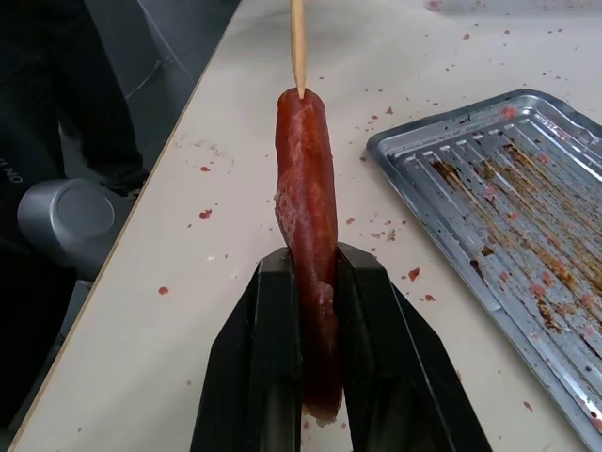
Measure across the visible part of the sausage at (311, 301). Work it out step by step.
Physical size ≈ 8.6 cm
Endpoints: (297, 90), (320, 420)
Size in the image = √((320 - 297)² + (420 - 90)²) = 331 px
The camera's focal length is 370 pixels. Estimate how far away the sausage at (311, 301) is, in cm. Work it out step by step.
Depth = focal length · physical size / size in the image = 370 · 8.6 / 331 = 9.6 cm
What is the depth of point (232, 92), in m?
0.28
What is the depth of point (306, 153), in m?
0.10
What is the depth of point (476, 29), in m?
0.33
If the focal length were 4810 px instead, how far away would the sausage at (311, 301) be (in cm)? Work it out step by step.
Depth = focal length · physical size / size in the image = 4810 · 8.6 / 331 = 125.0 cm
